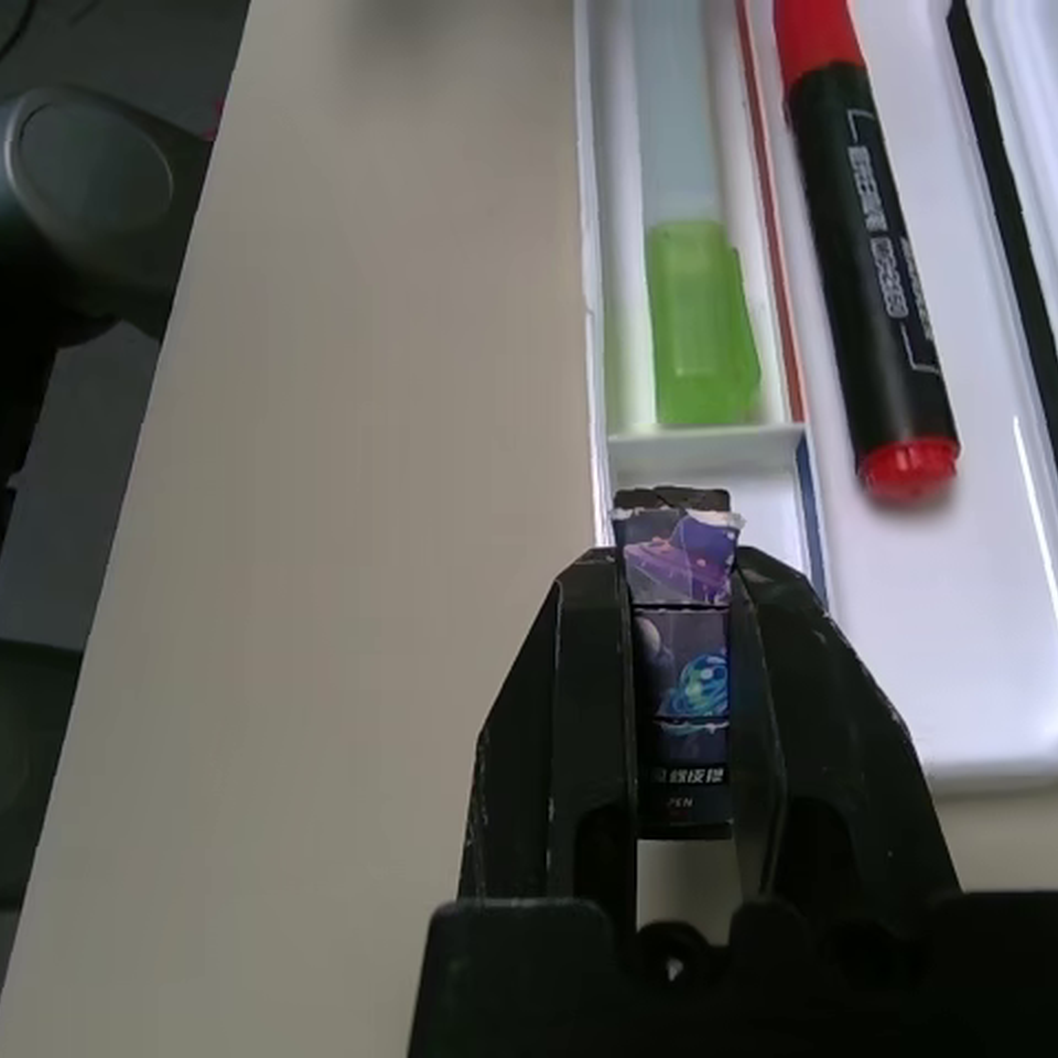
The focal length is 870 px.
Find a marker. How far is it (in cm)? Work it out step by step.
Pixel: (884, 342)
Opposite edges: (819, 255), (908, 238)
Size in the image = sqrt((908 - 819)^2 + (255 - 238)^2) = 91 px
True size: about 1.7 cm
Distance = focal length * true size / size in the image = 870 * 1.7 / 91 = 16.3 cm
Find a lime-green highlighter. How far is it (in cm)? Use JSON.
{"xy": [702, 340], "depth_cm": 15.5}
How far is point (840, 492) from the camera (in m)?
0.162
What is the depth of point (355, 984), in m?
0.138
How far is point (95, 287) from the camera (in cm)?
35.5
